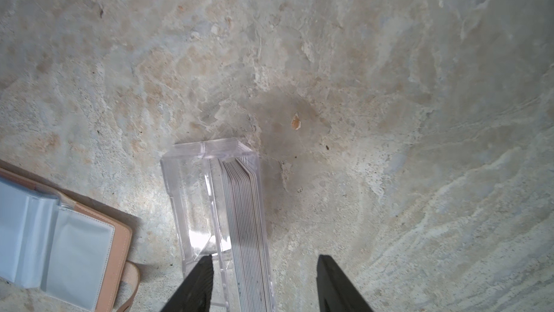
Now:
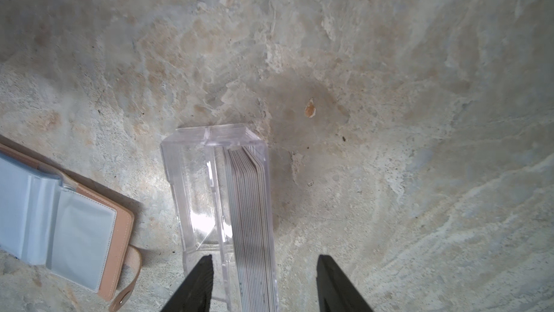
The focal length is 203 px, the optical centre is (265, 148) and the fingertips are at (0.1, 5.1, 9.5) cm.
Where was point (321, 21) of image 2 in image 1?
[301, 46]
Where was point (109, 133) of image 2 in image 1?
[108, 152]
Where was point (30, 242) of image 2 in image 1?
[25, 264]
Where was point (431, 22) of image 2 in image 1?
[394, 45]
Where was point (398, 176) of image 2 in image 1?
[377, 179]
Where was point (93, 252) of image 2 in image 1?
[90, 270]
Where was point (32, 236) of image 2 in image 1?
[27, 258]
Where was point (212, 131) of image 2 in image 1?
[207, 145]
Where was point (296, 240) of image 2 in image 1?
[289, 245]
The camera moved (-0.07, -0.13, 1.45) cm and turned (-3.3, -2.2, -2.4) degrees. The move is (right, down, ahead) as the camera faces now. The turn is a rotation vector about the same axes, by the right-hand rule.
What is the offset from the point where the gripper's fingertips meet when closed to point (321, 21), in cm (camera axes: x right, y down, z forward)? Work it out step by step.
Match in image 1: (301, 46)
Lens distortion: small, but non-square pixels can throw off triangulation
Estimated depth ≈ 14.1 cm
Right of the camera ≈ 3.9 cm
Down from the camera ≈ -8.3 cm
Offset = (right, down, depth) - fingertips = (3.9, -8.3, 14.1) - (0.1, 5.1, 9.5) = (3.8, -13.4, 4.6) cm
Would closing now pinch that exact spot? no
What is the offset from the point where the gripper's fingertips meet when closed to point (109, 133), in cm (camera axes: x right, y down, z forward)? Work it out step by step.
Match in image 1: (108, 152)
Lens distortion: small
With the camera's turn undone = (108, 152) rotated by (3.3, 2.2, 2.4) degrees = (120, 134)
Parallax in x = 120 - 109 = 11 px
Pixels from centre = 120 - 265 = -145 px
Depth = (focal length · move right - pixels from centre · move ahead) / parallax = (203 · (-0.07) - (-145) · 1.45) / 11 = (-14.21 - (-210.25)) / 11 = 196.04 / 11 = 17.8 cm
Right of the camera = (x - centre x) · depth / focal length = (109 - 265) · 17.8 / 203 = -13.7 cm
Down from the camera = (y - centre y) · depth / focal length = (133 - 148) · 17.8 / 203 = -1.3 cm
Offset = (right, down, depth) - fingertips = (-13.7, -1.3, 17.8) - (0.1, 5.1, 9.5) = (-13.8, -6.4, 8.3) cm
Would closing now pinch that exact spot? no
